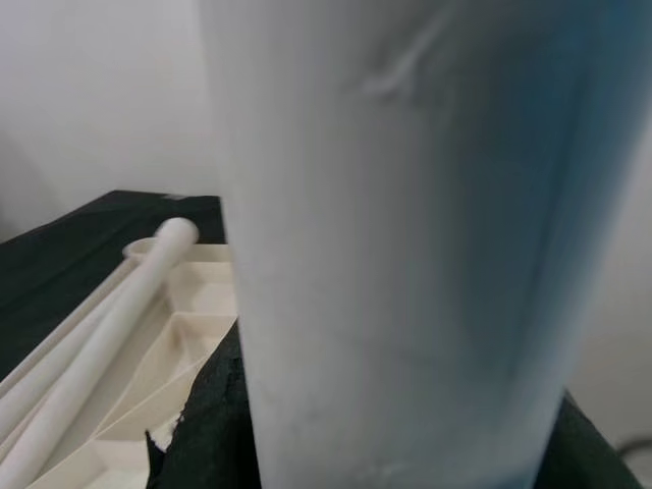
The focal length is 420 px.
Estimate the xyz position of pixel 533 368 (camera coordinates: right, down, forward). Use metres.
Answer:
(0.031, 0.019, 0.063)

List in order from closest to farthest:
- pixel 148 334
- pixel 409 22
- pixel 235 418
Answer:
pixel 409 22 < pixel 235 418 < pixel 148 334

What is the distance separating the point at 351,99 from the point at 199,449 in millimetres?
55

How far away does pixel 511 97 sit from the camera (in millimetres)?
46

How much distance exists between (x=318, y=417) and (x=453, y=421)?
0.79 inches

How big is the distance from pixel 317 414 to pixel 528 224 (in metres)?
0.040

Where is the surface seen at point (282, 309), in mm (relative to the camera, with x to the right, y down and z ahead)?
(-7, 10, 61)

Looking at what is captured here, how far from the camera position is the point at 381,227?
5.2 cm

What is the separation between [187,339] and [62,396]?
0.119m

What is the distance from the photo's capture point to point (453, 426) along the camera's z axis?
0.199 ft

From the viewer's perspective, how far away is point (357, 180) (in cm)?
5.1

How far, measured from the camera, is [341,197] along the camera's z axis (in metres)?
0.052

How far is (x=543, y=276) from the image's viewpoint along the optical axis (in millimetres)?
57

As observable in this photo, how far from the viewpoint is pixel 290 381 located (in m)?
0.064

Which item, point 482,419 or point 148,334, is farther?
point 148,334

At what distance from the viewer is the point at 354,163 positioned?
5.0 cm

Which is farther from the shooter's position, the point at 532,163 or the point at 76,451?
the point at 76,451

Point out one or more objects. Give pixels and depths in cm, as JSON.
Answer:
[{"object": "upright white leg", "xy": [408, 256], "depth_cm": 5.2}]
